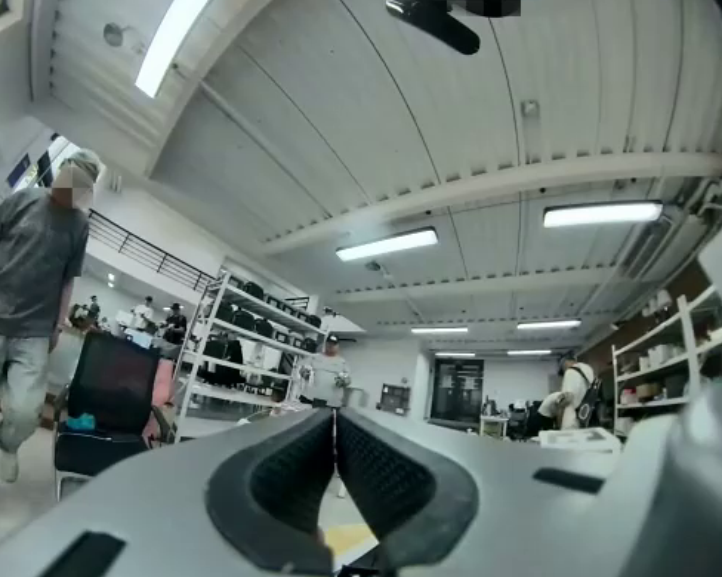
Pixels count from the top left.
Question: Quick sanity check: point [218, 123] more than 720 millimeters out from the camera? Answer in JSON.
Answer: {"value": true}

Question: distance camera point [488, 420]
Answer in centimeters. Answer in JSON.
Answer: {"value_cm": 453.6}

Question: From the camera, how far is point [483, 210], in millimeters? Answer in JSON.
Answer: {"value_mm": 2211}

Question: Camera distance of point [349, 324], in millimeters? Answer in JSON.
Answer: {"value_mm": 6273}

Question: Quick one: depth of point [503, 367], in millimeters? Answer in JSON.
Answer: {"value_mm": 6057}

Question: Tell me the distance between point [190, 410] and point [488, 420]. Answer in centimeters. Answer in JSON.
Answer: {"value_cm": 604.5}

